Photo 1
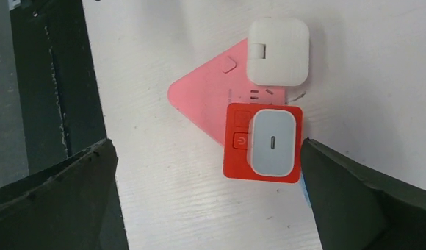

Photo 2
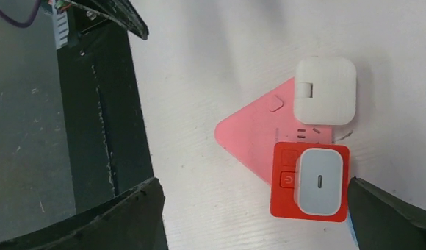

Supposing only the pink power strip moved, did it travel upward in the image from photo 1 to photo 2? No.
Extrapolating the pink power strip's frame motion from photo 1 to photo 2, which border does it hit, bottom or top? Bottom.
